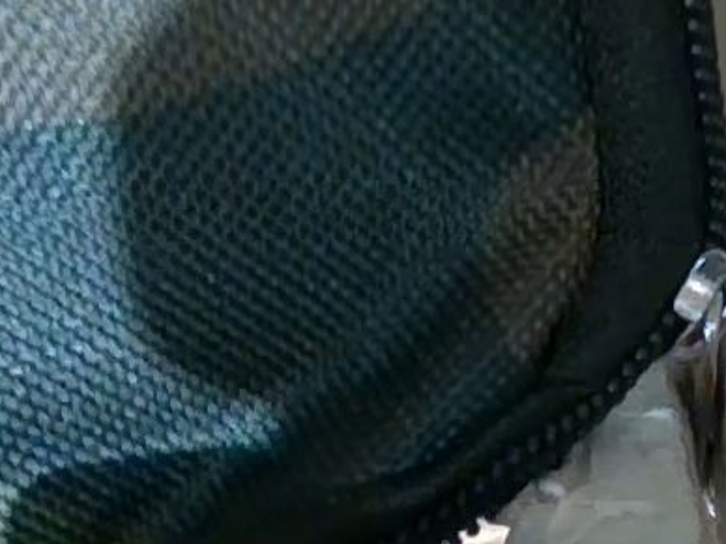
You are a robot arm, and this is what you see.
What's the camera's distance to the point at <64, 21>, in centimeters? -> 21.5 centimeters
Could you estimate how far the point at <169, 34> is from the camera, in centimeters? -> 21.3 centimeters
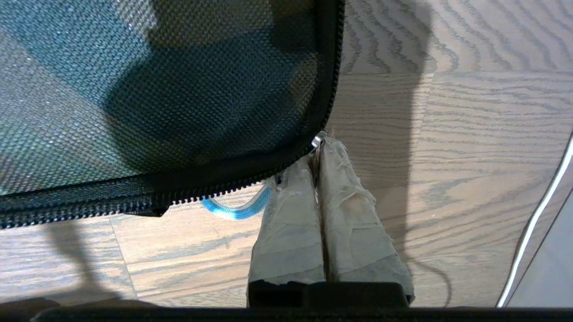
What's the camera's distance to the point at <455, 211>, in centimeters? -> 39.5 centimeters
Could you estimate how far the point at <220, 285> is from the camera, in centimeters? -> 35.0 centimeters
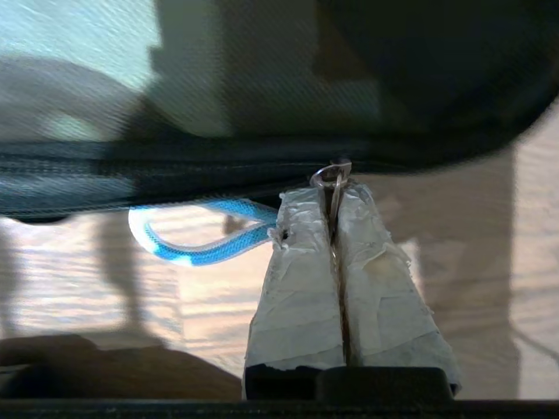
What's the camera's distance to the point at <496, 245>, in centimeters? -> 34.1 centimeters
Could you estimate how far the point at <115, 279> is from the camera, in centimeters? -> 30.9 centimeters
